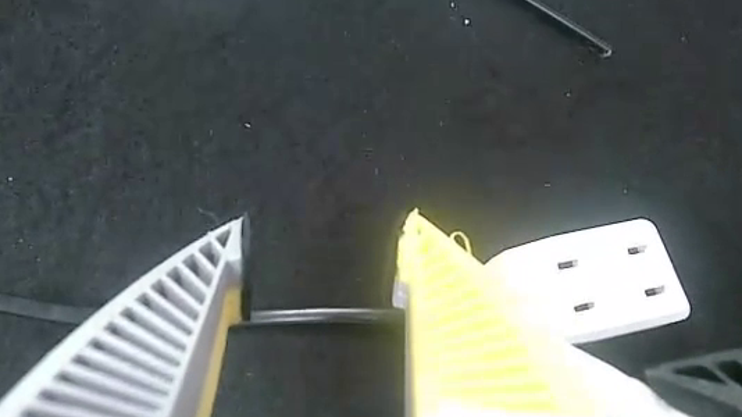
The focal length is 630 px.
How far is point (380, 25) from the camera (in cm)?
23.0
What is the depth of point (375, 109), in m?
0.214
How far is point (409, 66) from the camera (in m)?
0.223
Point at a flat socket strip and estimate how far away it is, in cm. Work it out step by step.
Location: (592, 277)
Edge pixels: (576, 231), (602, 339)
Size in the image = √((602 − 576)² + (339 − 231)²) = 111 px
True size ≈ 3.0 cm
Distance = focal length × true size ÷ size in the image = 630 × 3.0 ÷ 111 = 17.0 cm
